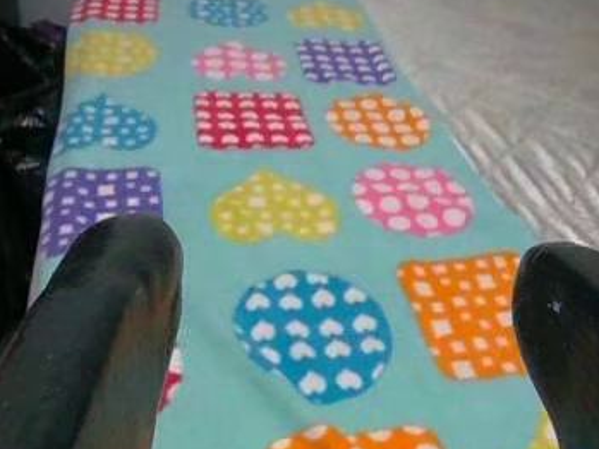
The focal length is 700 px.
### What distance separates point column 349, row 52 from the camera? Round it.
102 centimetres

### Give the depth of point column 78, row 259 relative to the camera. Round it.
9 centimetres

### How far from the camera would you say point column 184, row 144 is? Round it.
78 centimetres

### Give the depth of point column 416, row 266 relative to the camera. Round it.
65 centimetres

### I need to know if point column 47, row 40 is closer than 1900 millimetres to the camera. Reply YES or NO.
YES

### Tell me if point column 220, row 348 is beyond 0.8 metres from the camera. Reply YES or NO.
NO

